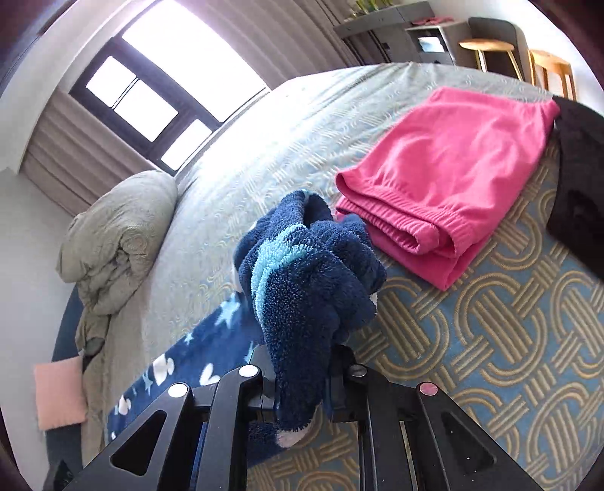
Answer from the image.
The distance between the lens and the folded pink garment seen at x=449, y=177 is 6.7 inches.
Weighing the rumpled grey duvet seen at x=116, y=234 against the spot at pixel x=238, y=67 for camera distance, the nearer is the rumpled grey duvet seen at x=116, y=234.
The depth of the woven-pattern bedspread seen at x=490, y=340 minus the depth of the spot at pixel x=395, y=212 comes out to -2.1 inches.
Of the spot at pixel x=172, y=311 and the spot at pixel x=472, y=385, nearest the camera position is the spot at pixel x=472, y=385.
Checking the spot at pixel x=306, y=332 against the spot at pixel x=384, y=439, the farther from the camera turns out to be the spot at pixel x=306, y=332.
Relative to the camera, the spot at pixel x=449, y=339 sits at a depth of 5.6 inches.
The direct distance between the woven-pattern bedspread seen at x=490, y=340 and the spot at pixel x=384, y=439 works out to 5.4 inches.
